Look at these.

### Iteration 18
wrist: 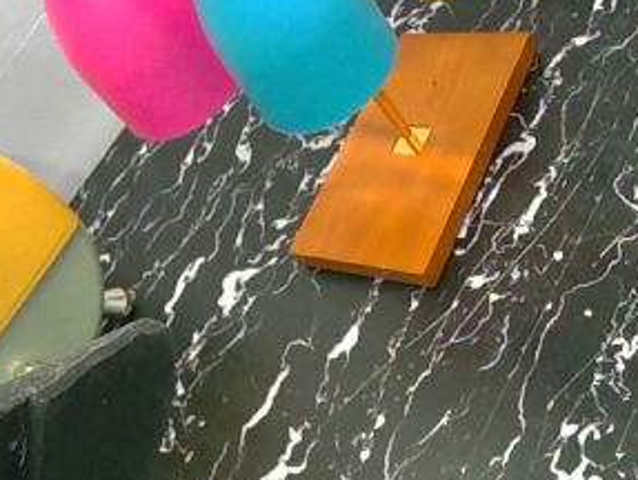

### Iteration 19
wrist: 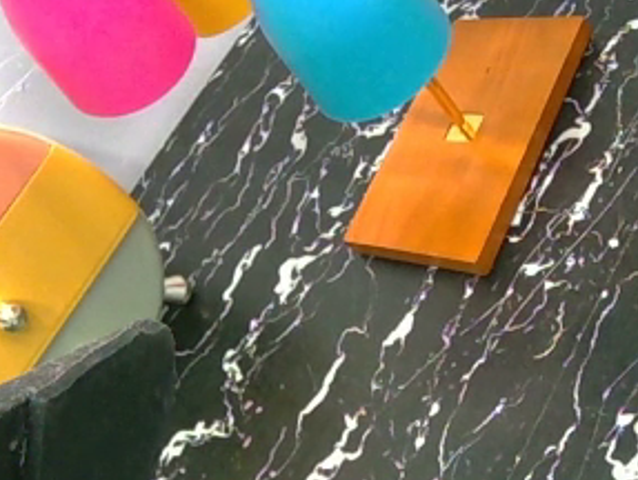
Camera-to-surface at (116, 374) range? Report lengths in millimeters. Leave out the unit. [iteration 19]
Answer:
130
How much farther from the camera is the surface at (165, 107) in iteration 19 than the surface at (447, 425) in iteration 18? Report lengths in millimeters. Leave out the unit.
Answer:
381
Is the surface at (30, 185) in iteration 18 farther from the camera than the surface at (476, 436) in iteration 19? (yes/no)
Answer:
Yes
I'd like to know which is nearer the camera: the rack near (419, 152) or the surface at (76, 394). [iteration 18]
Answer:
surface at (76, 394)
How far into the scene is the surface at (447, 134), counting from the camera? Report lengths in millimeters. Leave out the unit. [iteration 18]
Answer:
624
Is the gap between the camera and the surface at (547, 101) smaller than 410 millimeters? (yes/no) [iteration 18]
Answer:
No
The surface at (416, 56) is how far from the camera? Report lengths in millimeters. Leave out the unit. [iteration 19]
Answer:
418
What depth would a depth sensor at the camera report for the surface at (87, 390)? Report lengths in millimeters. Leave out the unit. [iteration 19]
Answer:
120
